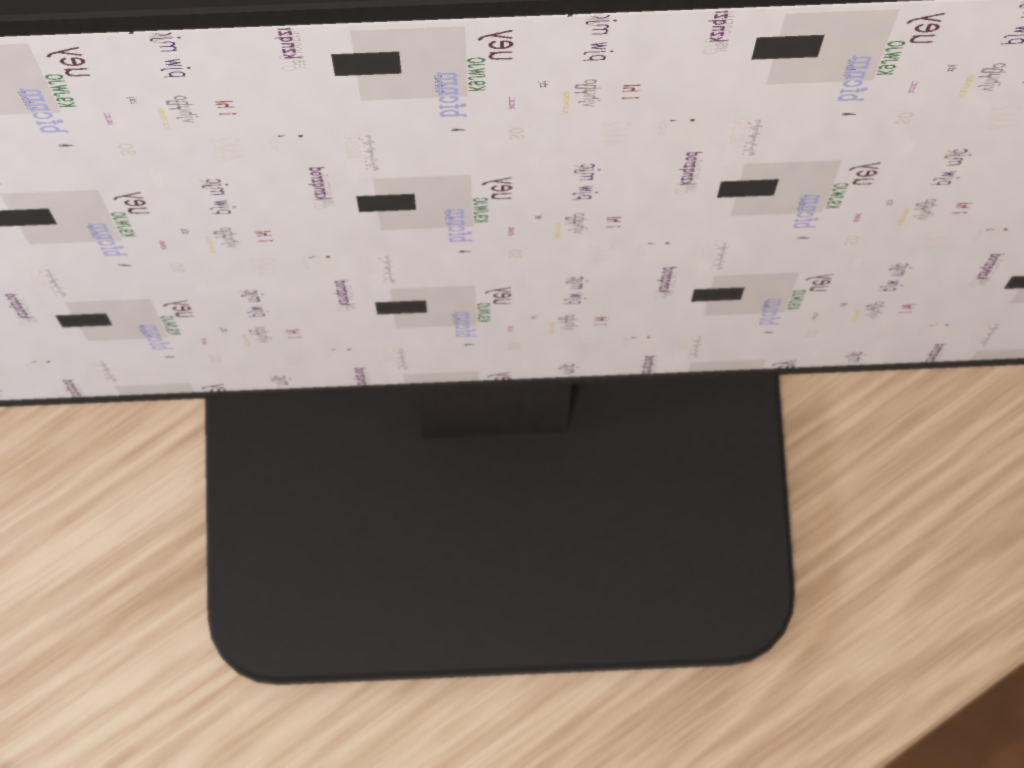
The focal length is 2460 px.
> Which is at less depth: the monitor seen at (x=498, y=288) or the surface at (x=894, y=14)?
surface at (x=894, y=14)
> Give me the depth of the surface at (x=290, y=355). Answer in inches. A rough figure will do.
31
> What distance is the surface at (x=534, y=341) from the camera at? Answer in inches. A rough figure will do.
30
